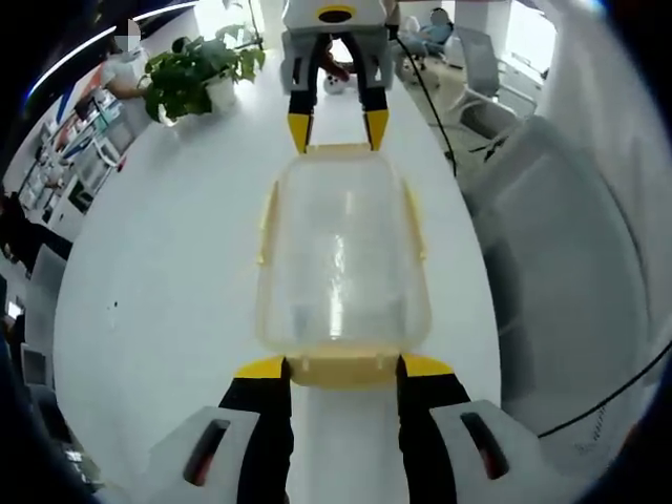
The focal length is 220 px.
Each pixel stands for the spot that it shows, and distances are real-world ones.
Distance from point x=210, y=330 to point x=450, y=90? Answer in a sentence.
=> My estimate is 3234 mm.
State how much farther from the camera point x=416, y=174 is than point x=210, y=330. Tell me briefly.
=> 92 mm farther.
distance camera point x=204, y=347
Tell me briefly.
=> Maybe 211 mm.
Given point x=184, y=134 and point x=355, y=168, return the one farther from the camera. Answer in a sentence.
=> It would be point x=184, y=134.
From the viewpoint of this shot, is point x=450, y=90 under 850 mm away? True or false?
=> false
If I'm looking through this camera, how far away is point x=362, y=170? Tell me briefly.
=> Depth: 232 mm.
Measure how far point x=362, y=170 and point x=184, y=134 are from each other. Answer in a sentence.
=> That's roughly 610 mm.
